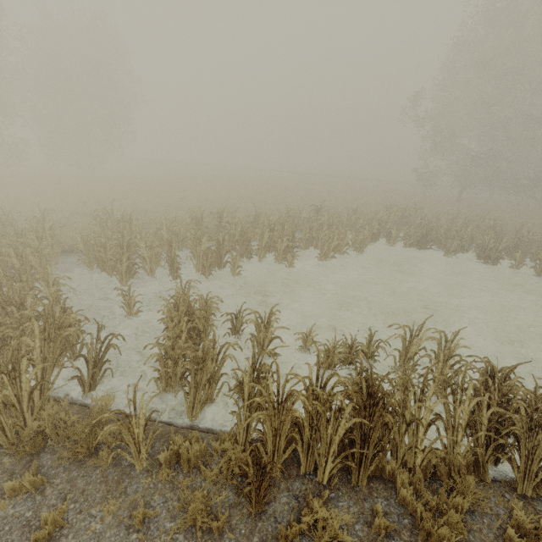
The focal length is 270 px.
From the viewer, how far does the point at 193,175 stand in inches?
1374

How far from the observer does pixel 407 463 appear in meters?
4.41

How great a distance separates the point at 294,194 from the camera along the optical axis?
27797mm

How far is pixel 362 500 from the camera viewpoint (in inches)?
154

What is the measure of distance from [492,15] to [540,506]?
98.0 ft

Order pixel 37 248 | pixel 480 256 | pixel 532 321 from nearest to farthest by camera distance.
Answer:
pixel 37 248, pixel 532 321, pixel 480 256

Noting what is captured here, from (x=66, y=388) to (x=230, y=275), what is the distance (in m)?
6.61

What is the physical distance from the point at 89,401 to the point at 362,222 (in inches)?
592

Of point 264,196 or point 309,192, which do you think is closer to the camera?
point 264,196

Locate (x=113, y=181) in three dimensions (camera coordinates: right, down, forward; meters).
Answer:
(-15.16, -8.58, 26.02)

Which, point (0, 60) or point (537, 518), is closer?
point (537, 518)

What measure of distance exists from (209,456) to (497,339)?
9.81m

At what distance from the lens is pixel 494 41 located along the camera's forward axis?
21.3 metres

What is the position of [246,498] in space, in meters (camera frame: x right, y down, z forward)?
(-0.32, 3.05, 3.64)

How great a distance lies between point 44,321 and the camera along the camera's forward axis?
186 inches

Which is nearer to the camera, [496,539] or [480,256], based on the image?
[496,539]

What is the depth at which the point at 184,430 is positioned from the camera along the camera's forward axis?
4.86 metres

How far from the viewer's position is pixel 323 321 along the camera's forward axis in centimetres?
934

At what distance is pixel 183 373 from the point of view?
19.2 feet

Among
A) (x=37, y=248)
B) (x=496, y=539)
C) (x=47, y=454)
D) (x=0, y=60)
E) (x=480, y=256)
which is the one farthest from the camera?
(x=0, y=60)

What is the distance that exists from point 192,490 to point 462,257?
57.5 feet
